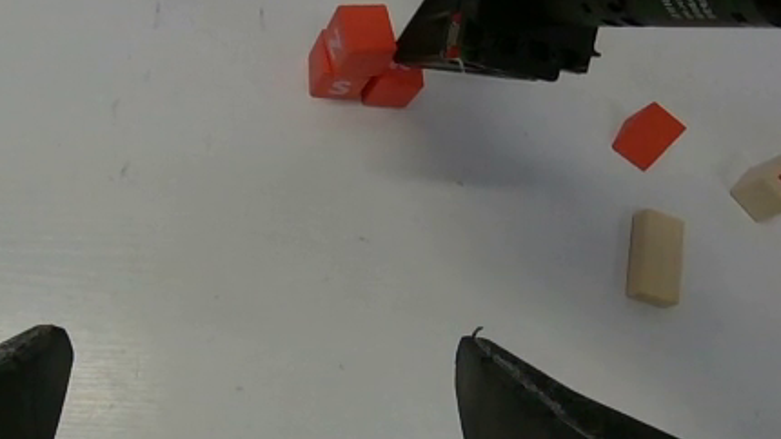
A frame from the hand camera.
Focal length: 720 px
[request] Considering only width, is the plain tan block located at (656, 234) too wide to pass between fingers opened to 8 cm? Return a boolean.
[reply] false
[request] If the cube located at (652, 129) stays put, which way does the red block located at (389, 89) go to reach it, right or left?
[reply] right
[request] To be placed on the plain tan block located at (656, 234), does the red block located at (389, 89) have to go down or up in the frame?
[reply] down
